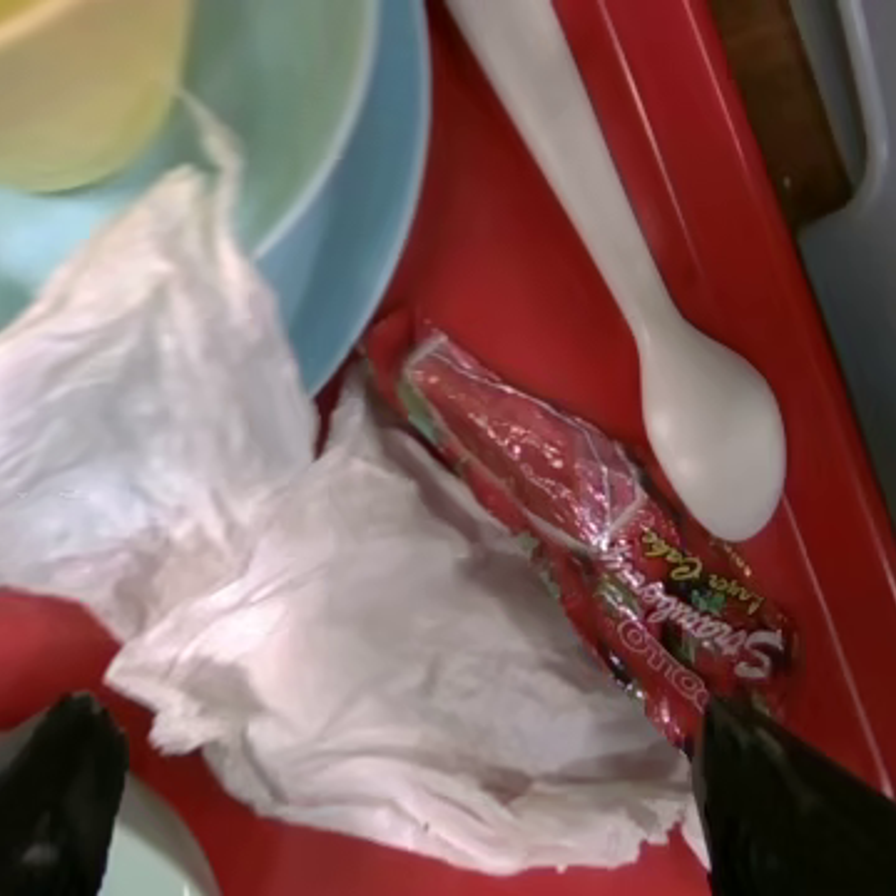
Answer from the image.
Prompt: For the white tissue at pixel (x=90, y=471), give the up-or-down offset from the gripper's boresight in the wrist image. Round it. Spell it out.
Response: one centimetre up

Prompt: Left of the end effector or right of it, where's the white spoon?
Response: right

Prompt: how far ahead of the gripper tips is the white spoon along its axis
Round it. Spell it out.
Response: ten centimetres

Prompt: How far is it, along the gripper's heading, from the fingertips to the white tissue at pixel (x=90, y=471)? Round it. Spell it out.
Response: five centimetres

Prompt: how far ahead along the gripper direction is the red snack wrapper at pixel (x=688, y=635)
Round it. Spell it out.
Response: seven centimetres

